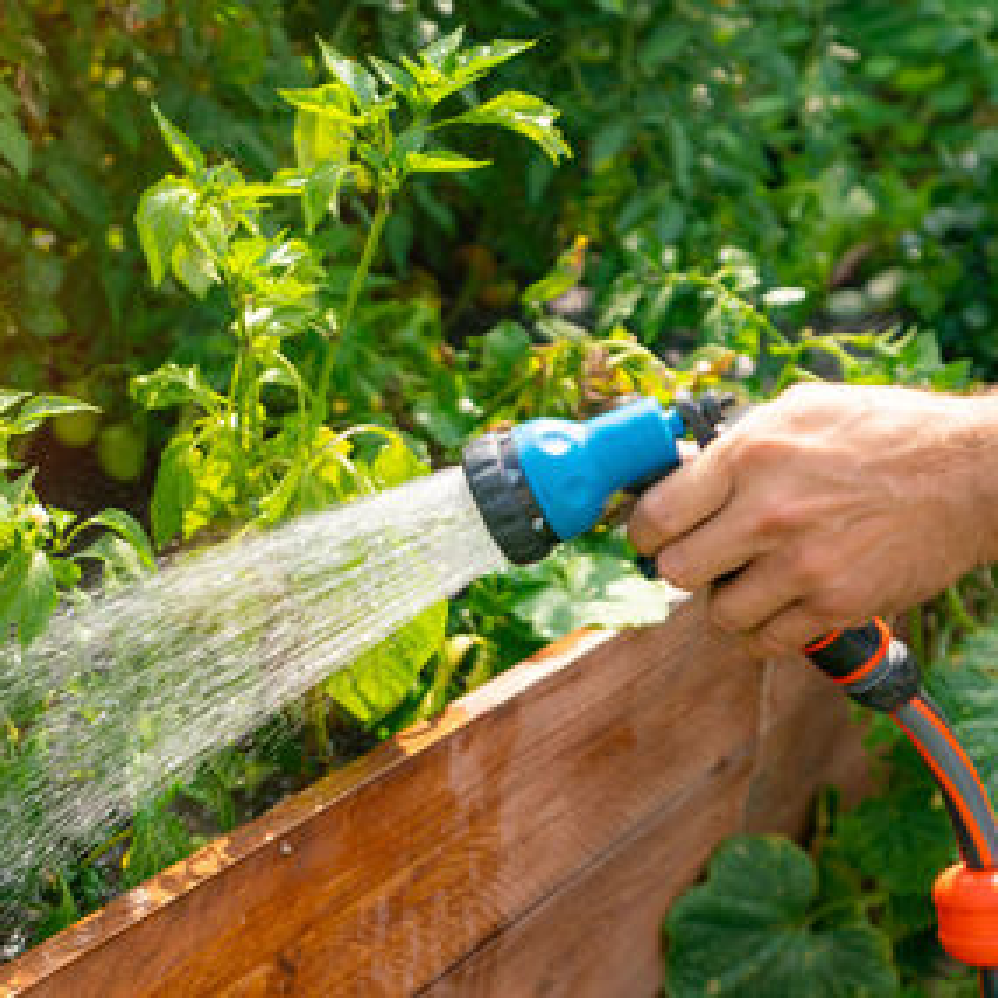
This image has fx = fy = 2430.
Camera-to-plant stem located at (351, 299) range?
41 inches.
